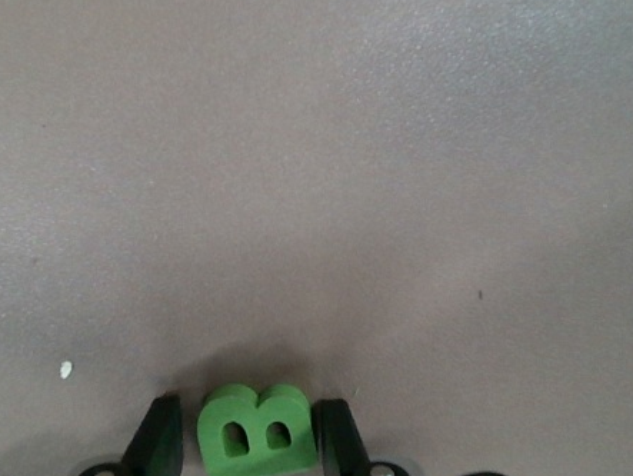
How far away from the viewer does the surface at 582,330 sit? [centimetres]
15.6 centimetres

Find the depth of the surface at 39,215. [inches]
5.9 inches

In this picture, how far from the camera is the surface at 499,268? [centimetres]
15.3 centimetres

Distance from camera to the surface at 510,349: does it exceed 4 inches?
Yep

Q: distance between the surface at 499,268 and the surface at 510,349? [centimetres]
2.3 centimetres

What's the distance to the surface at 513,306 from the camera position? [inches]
6.1 inches

